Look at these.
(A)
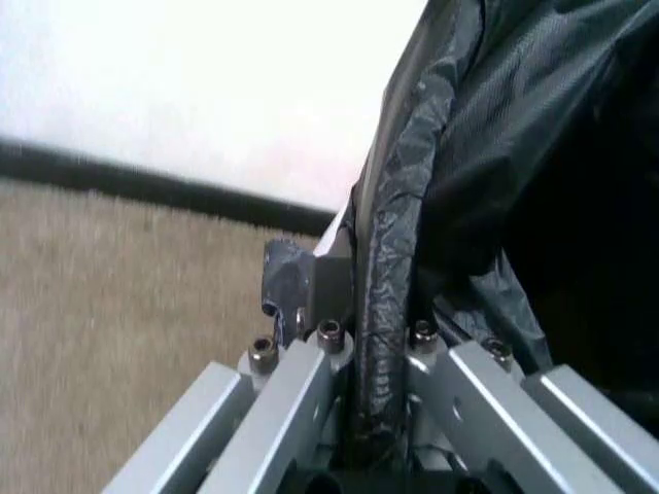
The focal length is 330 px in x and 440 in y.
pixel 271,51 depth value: 38.9 cm
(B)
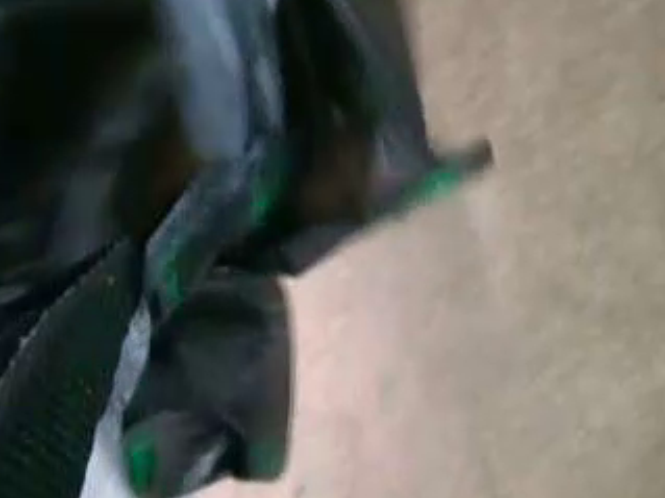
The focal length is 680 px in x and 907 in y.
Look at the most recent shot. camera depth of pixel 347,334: 60.3 cm
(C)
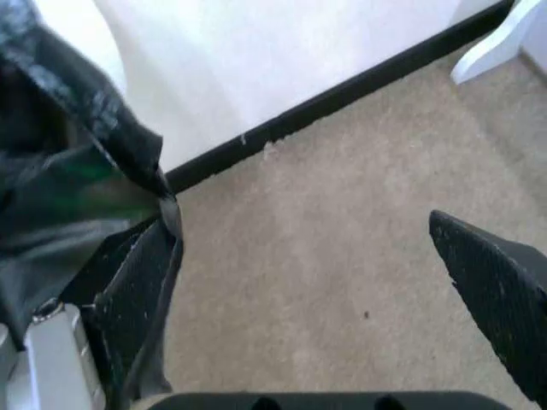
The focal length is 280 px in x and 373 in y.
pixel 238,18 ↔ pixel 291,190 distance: 25.8 cm
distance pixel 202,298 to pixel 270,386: 16.7 cm
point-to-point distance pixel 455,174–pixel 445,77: 19.2 cm
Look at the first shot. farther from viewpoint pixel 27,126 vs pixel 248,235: Pixel 248,235
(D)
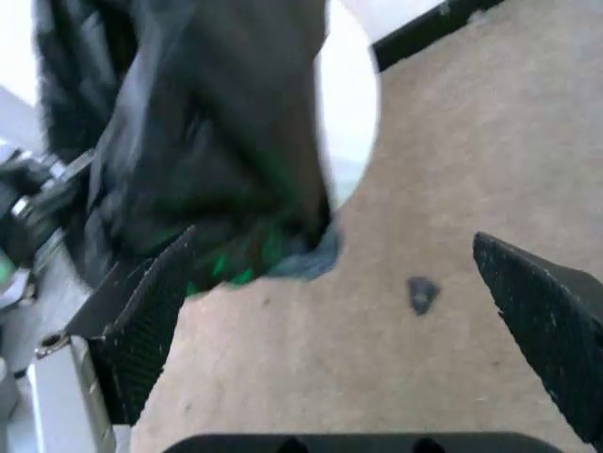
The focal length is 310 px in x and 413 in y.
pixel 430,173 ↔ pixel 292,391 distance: 35.2 cm
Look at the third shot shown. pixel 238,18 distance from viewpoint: 40.6 cm
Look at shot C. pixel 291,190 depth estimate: 56.2 cm
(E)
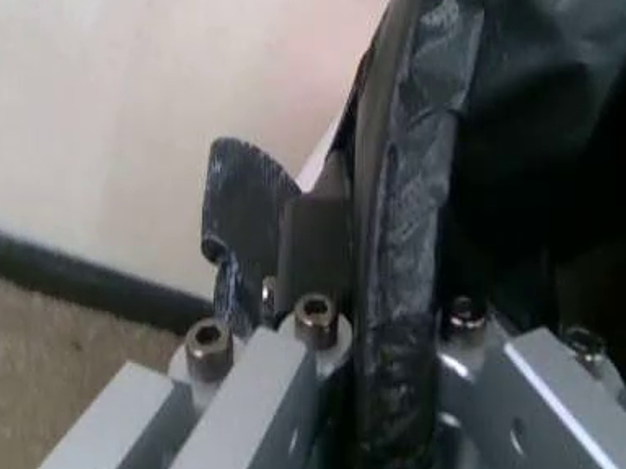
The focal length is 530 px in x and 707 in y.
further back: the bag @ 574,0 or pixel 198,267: Pixel 198,267
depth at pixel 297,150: 37.1 cm
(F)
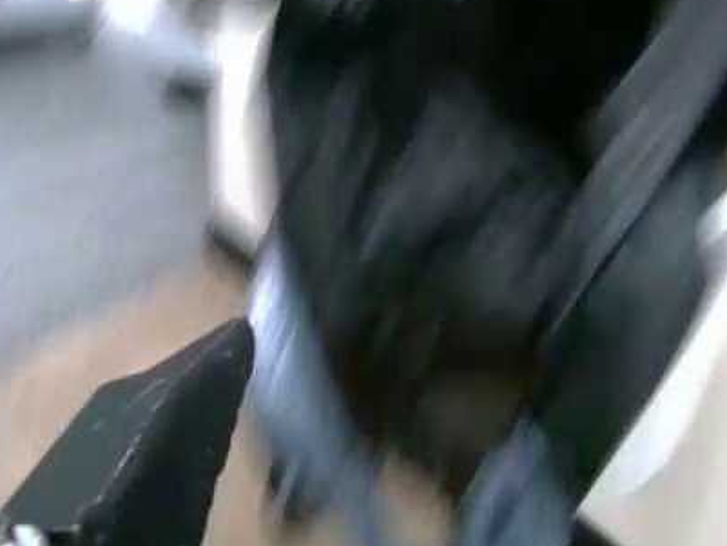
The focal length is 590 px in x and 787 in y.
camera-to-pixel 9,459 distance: 59.8 cm
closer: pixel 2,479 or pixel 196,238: Pixel 2,479
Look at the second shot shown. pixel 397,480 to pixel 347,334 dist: 10.5 cm
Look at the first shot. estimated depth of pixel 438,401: 8.5 cm
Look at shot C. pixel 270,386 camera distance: 43.6 cm
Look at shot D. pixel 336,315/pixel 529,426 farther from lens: Pixel 336,315
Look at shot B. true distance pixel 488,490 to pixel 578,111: 21.7 cm
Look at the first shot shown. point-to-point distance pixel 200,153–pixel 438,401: 45.4 cm
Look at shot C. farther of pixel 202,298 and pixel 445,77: Pixel 445,77
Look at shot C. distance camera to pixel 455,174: 51.7 cm
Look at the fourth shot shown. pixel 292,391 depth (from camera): 50.5 cm
